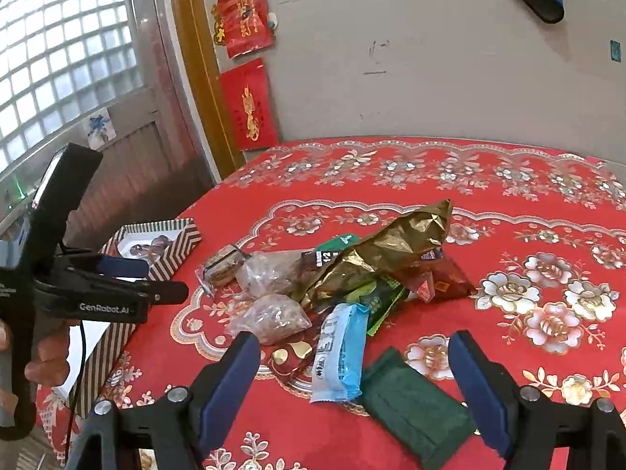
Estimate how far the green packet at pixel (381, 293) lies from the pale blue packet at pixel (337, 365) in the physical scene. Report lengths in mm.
Looks like 75 millimetres.

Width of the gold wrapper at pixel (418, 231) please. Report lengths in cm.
The gold wrapper at pixel (418, 231): about 3.4 centimetres.

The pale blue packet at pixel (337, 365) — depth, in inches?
The camera is 7.4 inches from the pale blue packet at pixel (337, 365).

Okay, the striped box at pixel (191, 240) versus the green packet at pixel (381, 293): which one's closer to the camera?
Should be the green packet.

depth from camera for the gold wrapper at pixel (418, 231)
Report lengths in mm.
About 206 millimetres from the camera.

